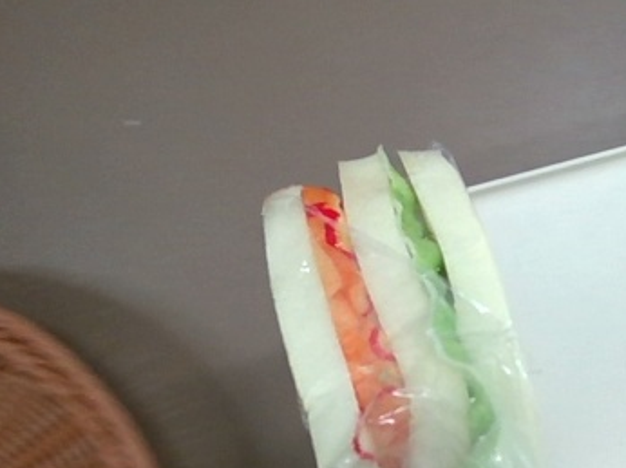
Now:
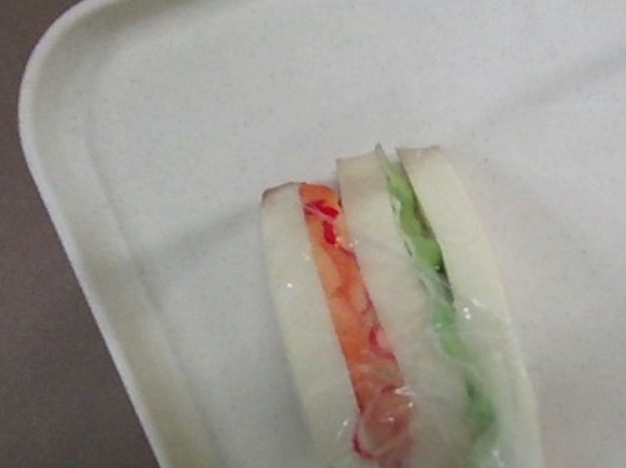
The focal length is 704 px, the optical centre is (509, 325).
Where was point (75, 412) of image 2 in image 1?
hidden
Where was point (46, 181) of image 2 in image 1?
hidden
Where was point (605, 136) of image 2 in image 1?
out of view
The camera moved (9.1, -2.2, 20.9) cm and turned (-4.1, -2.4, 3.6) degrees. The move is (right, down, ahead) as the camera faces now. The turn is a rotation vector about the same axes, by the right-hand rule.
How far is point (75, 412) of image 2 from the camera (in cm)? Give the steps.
Same point in image 1: hidden, so can't triangulate
Depth: about 20.2 cm
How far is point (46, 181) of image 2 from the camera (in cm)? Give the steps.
Same point in image 1: hidden, so can't triangulate
Depth: about 18.1 cm
